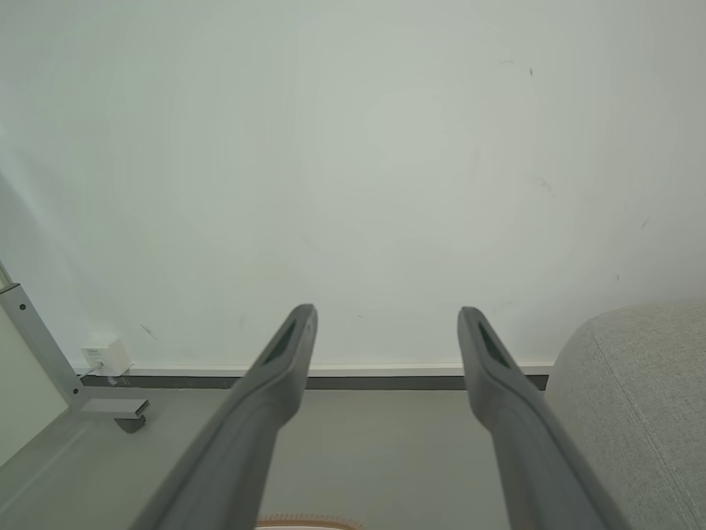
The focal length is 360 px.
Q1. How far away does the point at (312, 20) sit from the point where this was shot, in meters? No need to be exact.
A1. 0.56 m

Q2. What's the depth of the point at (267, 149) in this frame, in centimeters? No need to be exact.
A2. 66 cm

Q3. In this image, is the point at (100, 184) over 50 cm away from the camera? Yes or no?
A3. yes

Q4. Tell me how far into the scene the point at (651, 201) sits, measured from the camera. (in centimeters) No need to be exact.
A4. 52 cm

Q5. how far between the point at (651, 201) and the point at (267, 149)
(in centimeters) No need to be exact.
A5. 64 cm

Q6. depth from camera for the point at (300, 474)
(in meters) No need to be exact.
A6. 0.65 m

